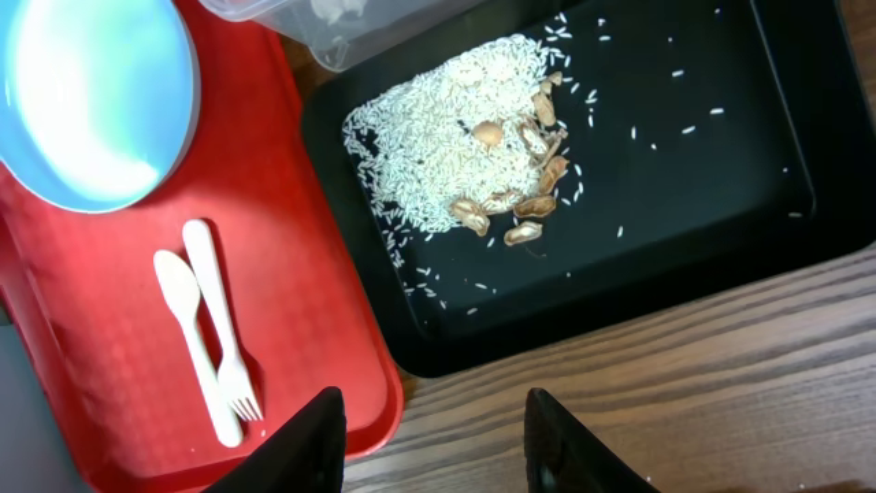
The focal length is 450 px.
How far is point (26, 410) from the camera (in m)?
0.355
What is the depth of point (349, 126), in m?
0.293
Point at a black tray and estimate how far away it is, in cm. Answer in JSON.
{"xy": [712, 165], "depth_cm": 25.5}
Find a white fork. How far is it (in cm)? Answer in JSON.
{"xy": [221, 329], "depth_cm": 33.2}
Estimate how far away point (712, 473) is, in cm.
28.1
